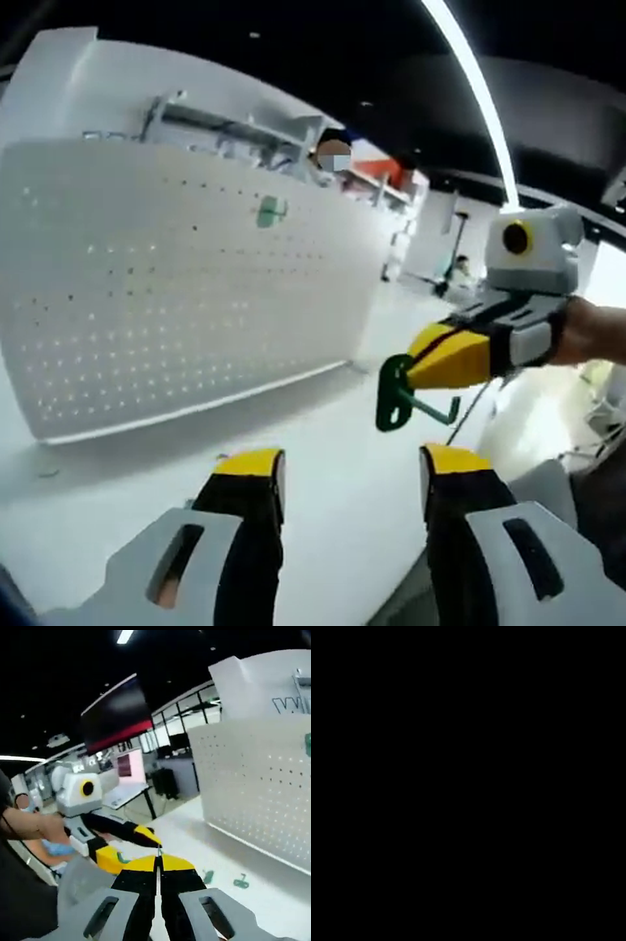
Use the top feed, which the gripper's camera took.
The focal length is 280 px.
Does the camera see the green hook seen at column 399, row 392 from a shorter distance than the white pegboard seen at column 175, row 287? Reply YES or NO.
YES
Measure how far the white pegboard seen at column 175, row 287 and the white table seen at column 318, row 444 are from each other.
Around 12.2 inches, point to point.
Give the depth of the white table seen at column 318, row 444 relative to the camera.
I'd say 15.9 inches.
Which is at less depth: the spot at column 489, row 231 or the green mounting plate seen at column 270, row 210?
The spot at column 489, row 231 is nearer.
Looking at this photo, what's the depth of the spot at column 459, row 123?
It's roughly 97.4 inches from the lens.
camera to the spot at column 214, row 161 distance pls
I'd say 11.2 inches.
